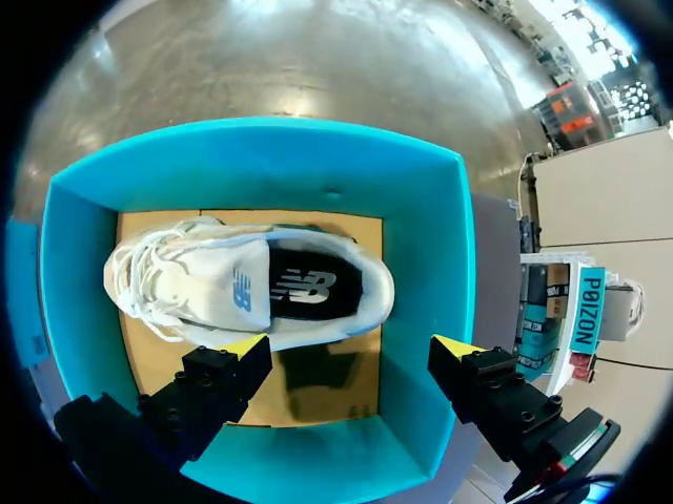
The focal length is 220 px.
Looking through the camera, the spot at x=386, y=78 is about 118.7 centimetres away.
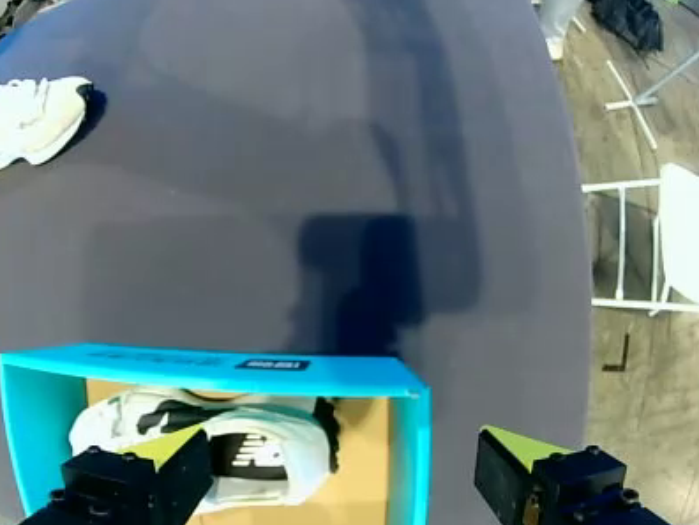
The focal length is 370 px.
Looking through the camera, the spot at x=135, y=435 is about 27.3 centimetres away.
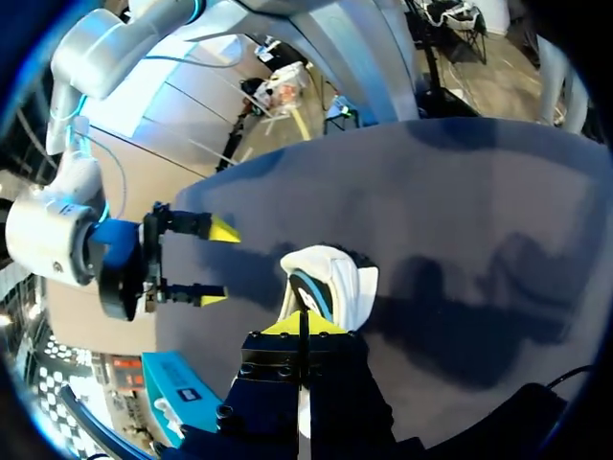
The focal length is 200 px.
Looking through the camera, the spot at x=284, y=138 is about 169.6 centimetres away.
